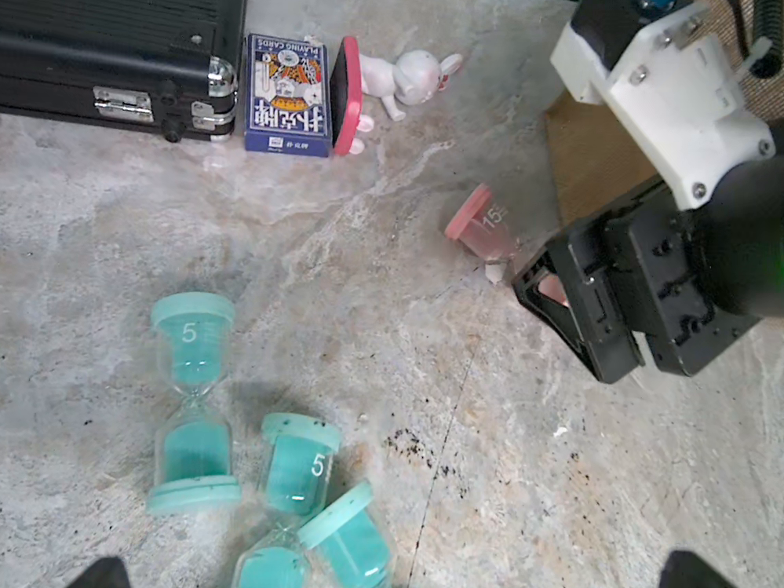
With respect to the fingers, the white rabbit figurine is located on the right.
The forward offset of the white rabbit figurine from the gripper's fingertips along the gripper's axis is 351 mm.
